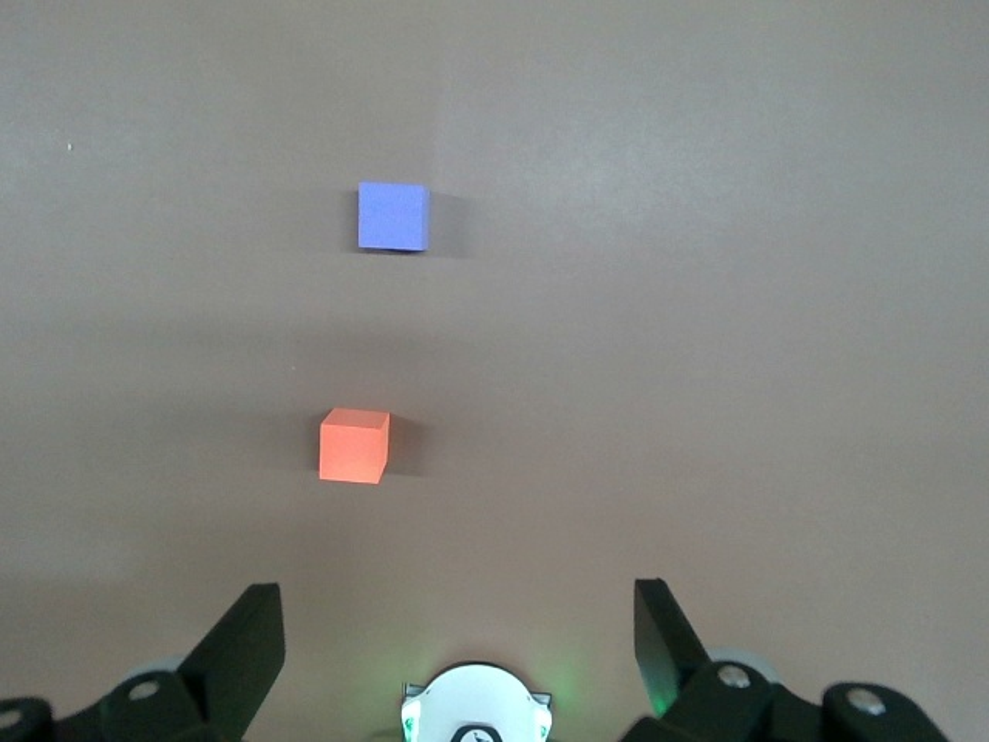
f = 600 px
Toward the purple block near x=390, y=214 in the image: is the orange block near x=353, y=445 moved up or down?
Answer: Up.
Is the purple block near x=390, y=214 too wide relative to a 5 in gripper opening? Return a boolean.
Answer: False
